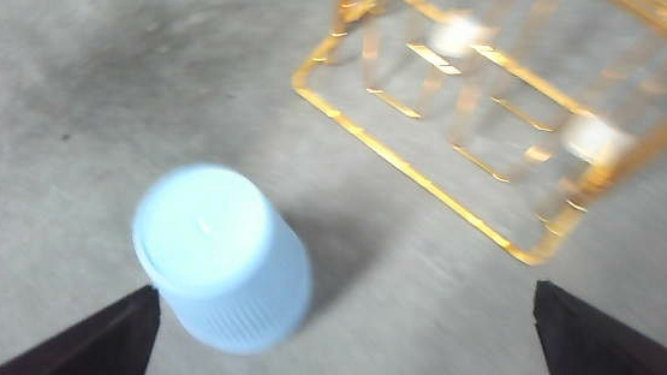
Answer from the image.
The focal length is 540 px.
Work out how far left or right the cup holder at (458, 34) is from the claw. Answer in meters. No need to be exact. Close to 0.06 m to the right.
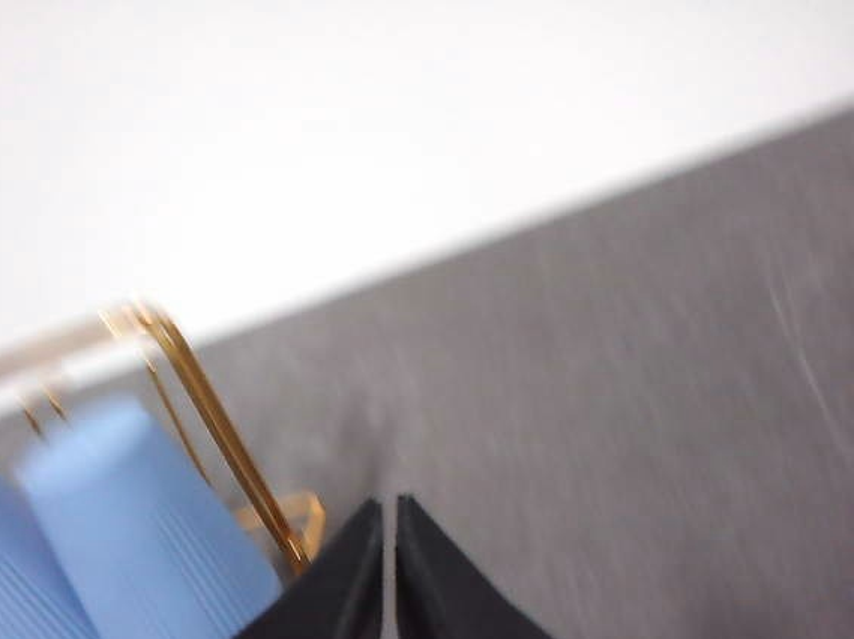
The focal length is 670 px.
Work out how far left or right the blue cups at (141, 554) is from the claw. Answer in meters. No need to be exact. Close to 0.10 m to the left.
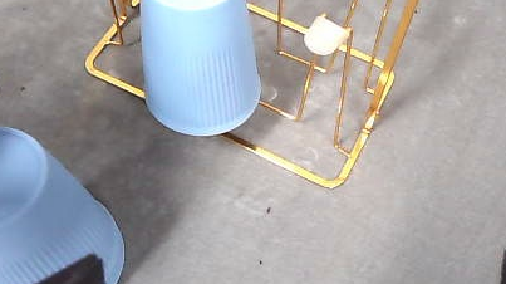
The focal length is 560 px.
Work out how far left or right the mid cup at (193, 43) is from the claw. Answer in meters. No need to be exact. Close to 0.06 m to the left.
